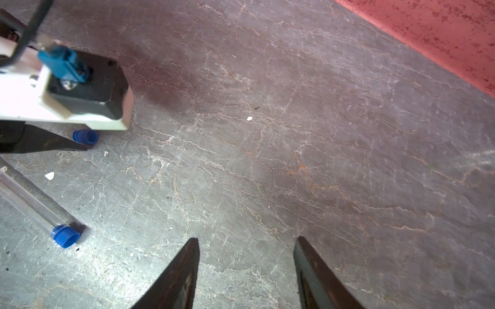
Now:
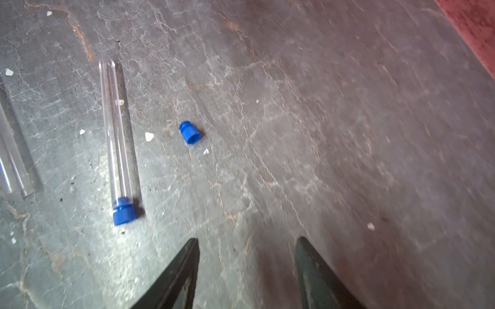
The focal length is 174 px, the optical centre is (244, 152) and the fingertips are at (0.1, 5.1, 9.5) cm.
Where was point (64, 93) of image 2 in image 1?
out of view
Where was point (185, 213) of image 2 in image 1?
[117, 202]
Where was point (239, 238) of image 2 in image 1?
[166, 188]
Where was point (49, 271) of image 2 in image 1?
out of view
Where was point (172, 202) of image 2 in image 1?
[102, 203]
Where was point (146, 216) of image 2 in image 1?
[88, 226]
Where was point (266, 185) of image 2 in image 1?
[166, 143]
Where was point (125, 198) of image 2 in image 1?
[59, 226]
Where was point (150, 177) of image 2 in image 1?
[73, 200]
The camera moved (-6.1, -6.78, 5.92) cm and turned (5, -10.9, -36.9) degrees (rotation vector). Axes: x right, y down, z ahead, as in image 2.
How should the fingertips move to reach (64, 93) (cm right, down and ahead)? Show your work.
In image 1: out of view, so can't triangulate
Depth by eye ≈ 18.1 cm
Right of the camera ≈ -18.9 cm
Down from the camera ≈ -5.8 cm
Offset = (right, down, depth) − fingertips = (-18.9, -5.8, 18.1) − (0.1, 5.1, 9.5) = (-19.0, -10.9, 8.6) cm
Between the fingers? no
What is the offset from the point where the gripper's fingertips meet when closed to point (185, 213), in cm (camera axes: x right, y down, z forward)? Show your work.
In image 1: (117, 202)
Lens distortion: small
Without the rotation = (117, 202) rotated by (-5, 10.9, 36.9) degrees = (151, 143)
Shift in y = 143 − 213 = -70 px
Pixels from centre = 143 − 152 = -9 px
Depth = (focal length × move down − pixels from centre × move ahead) / shift = (174 × (-6.78) − (-9) × 5.92) / (-70) = (-1179.72 − (-53.28)) / (-70) = -1126.44 / (-70) = 16.1 cm
Right of the camera ≈ -5.5 cm
Down from the camera ≈ 5.2 cm
Offset = (right, down, depth) − fingertips = (-5.5, 5.2, 16.1) − (0.1, 5.1, 9.5) = (-5.6, 0.1, 6.6) cm
Between the fingers? no
